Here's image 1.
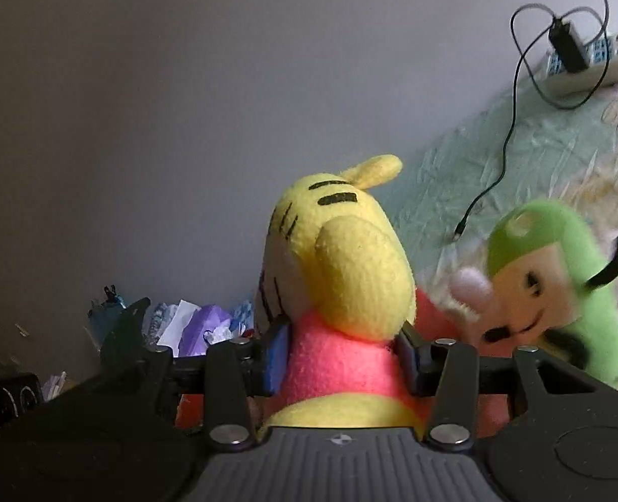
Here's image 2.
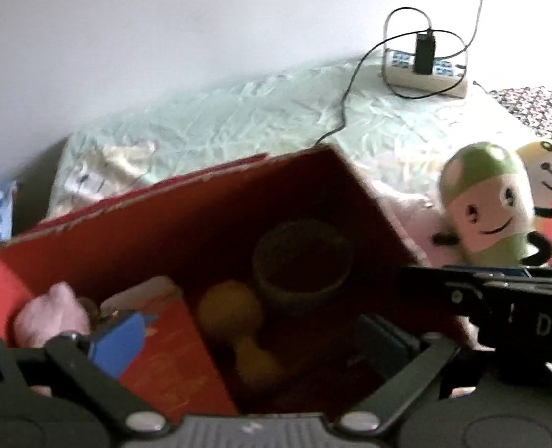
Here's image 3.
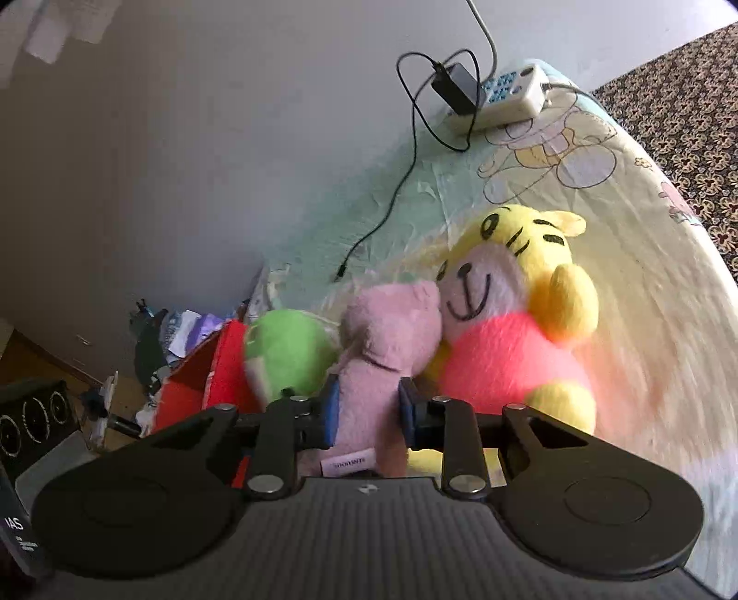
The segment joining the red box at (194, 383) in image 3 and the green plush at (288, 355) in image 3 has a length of forty centimetres.
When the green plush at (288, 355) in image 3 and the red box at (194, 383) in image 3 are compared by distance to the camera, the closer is the green plush.
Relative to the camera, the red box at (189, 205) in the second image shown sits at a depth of twenty-seven centimetres.
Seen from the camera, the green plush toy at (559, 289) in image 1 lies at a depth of sixteen centimetres.
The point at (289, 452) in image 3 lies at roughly seven centimetres from the camera.
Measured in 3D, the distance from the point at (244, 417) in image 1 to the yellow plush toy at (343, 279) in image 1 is six centimetres.
